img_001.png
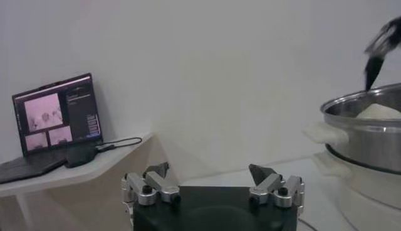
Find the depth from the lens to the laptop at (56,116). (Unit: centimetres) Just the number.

76.7

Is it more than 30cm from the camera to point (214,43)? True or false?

true

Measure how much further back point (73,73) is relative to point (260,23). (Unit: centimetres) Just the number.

12.4

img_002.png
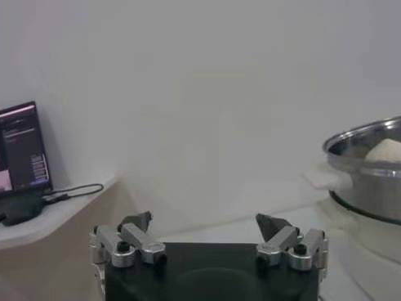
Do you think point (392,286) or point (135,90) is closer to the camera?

point (392,286)

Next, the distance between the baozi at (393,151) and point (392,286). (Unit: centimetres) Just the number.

20.0

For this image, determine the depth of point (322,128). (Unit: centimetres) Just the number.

69.6

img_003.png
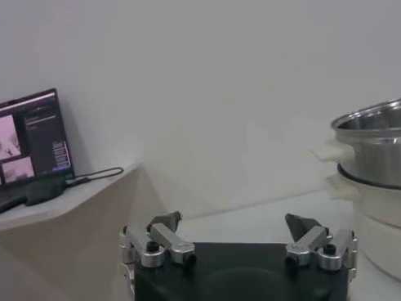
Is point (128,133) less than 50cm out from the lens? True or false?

false

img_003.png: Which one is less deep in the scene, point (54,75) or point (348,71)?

point (348,71)

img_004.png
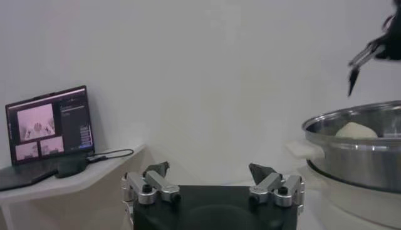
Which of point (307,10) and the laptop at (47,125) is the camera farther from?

laptop at (47,125)

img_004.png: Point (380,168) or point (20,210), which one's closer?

point (380,168)

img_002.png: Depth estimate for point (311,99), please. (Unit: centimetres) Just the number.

68.8

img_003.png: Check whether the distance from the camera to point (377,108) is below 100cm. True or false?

true

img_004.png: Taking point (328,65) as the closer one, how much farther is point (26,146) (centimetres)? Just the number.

11.8

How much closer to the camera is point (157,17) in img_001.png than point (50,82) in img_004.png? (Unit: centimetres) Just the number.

10.6

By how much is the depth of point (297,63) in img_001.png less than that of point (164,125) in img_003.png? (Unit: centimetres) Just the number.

11.9

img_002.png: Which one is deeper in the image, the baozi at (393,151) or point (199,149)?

point (199,149)

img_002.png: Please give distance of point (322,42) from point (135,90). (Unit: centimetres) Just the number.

49.0

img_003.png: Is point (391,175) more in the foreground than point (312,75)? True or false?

true

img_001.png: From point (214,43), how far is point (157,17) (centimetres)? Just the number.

21.4

